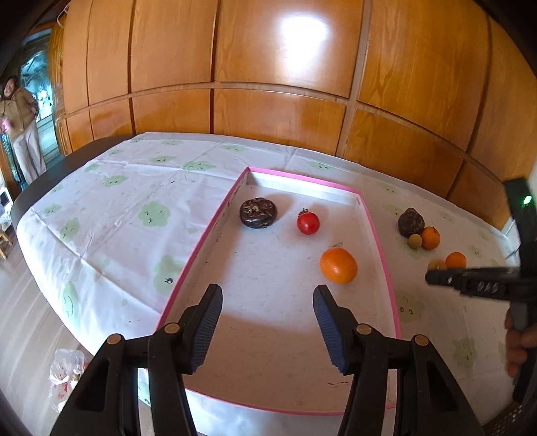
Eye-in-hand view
Is the small yellow-brown fruit near <415, 241> closer to the image's left edge than to its right edge?
=> no
Does a push to the left in the image carry the red tomato near <308, 223> toward or away from the small yellow-brown fruit near <415, 241>?
=> away from
